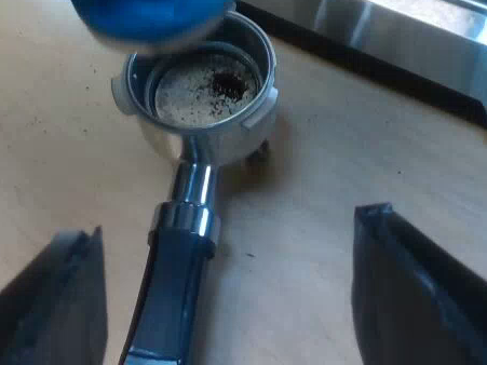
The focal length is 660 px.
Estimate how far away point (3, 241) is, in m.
0.288
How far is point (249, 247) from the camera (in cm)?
27.4
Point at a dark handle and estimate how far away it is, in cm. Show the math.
Position in the image: (159, 338)
Edge pixels: (139, 294), (196, 307)
Size in pixels = √((196 − 139)² + (307 − 294)²) = 58 px
Real size ≈ 2.1 cm
Depth = focal length × real size / size in pixels = 660 × 2.1 / 58 = 23.9 cm
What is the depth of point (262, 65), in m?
0.260
